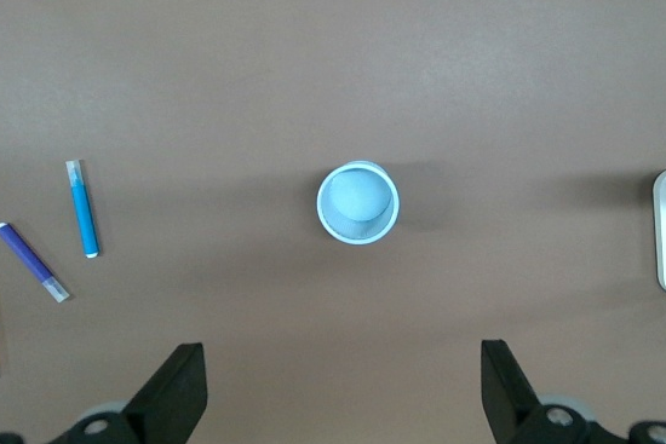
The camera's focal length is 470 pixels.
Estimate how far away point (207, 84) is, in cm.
59.8
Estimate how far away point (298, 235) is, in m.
0.621
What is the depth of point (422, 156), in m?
0.600
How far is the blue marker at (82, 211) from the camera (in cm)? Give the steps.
True span ≈ 13.2 cm
Edge pixels: (72, 160), (92, 257)
Apparent span = sqrt((92 - 72)^2 + (257 - 160)^2) = 99 px
Depth = focal length * true span / apparent span = 470 * 13.2 / 99 = 62.7 cm
